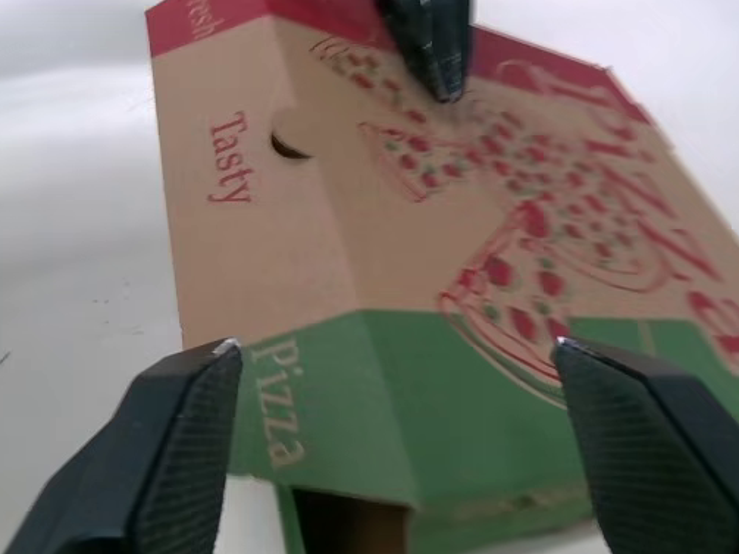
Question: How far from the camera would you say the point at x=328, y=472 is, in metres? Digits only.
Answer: 0.115

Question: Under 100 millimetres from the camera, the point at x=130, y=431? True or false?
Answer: True

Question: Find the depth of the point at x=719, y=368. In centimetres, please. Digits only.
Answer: 18.7

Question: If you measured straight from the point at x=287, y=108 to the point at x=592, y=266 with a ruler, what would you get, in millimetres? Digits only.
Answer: 111

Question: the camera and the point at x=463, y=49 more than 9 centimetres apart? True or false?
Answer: True

